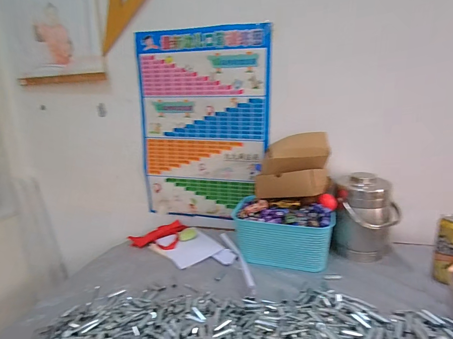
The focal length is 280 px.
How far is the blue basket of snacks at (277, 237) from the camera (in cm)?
82.7
